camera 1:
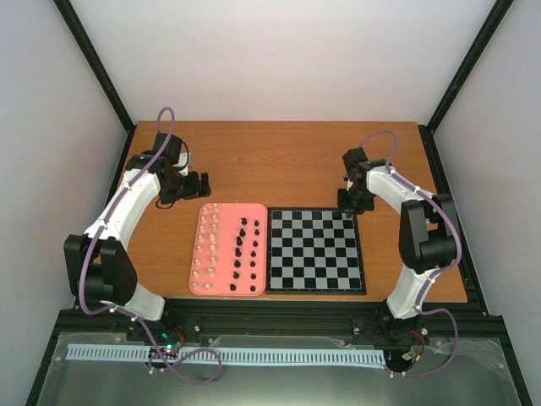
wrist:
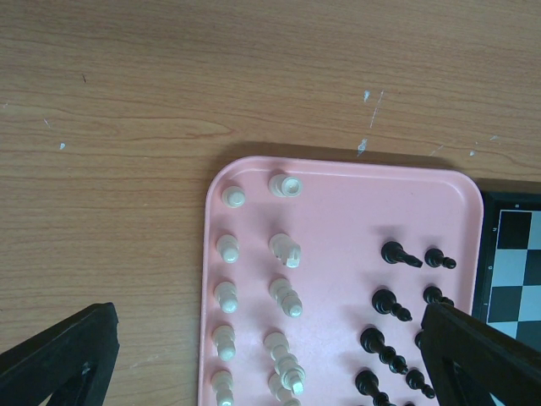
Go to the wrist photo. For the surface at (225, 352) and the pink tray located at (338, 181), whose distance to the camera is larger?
the pink tray located at (338, 181)
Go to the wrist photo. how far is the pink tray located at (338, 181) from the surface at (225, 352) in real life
~14.4 centimetres
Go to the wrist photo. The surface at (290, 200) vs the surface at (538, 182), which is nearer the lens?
the surface at (290, 200)
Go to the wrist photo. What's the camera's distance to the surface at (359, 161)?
~25.3 centimetres
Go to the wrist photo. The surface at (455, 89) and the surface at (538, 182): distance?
~11.9 centimetres
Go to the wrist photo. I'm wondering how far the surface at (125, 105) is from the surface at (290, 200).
~12.8 centimetres
